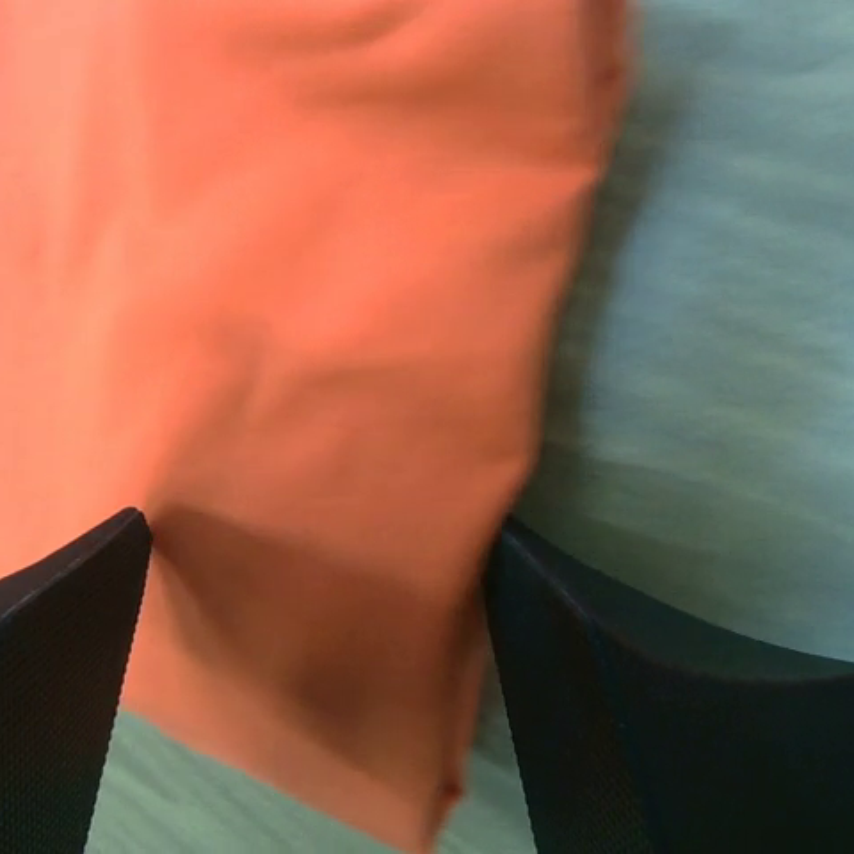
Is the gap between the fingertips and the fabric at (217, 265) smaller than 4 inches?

yes

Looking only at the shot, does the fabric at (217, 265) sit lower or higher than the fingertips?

higher

